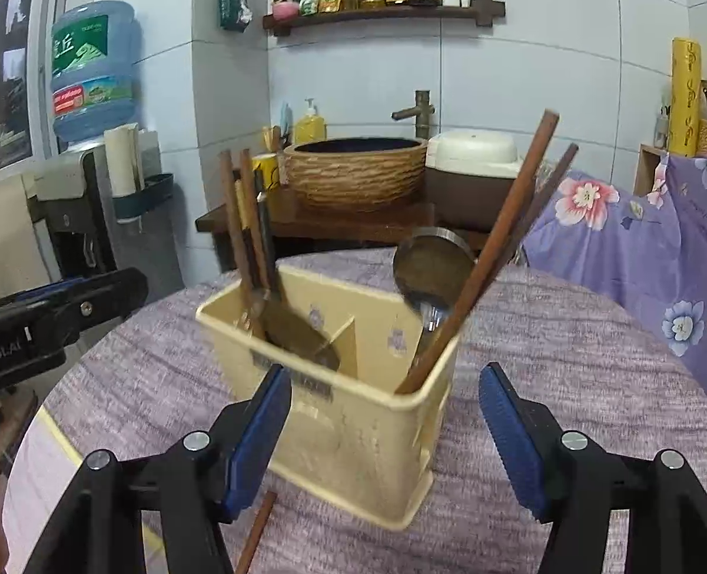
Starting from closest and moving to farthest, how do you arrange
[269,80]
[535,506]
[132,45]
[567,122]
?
[535,506], [132,45], [567,122], [269,80]

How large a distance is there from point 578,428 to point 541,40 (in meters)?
1.09

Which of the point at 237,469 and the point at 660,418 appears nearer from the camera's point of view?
the point at 237,469

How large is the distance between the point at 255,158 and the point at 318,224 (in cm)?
45.0

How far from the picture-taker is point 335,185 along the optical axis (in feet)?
2.56

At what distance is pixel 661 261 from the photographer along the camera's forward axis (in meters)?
0.58

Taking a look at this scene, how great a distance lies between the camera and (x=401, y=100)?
103.2 centimetres

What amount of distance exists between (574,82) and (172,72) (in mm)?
1180

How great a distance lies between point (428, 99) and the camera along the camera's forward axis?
940 millimetres

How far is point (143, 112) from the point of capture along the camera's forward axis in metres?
0.85

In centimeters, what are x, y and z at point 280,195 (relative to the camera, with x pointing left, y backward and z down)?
(21.7, -102.7, -26.7)

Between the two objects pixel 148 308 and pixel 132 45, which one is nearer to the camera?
pixel 148 308

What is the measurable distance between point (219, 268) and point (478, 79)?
973 millimetres

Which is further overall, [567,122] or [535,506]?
[567,122]

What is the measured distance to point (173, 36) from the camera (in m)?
0.71

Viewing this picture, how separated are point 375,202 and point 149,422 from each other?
65.4 centimetres

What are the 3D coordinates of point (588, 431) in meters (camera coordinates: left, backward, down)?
(-0.211, -0.261, 0.135)

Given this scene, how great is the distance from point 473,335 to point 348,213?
1.645 feet

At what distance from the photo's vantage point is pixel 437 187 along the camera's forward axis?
0.69 meters

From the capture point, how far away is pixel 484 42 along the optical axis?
863 millimetres

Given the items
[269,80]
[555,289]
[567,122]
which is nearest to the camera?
[555,289]

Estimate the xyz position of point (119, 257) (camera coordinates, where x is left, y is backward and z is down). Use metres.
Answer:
(0.630, -0.820, -0.073)

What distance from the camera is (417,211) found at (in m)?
0.81
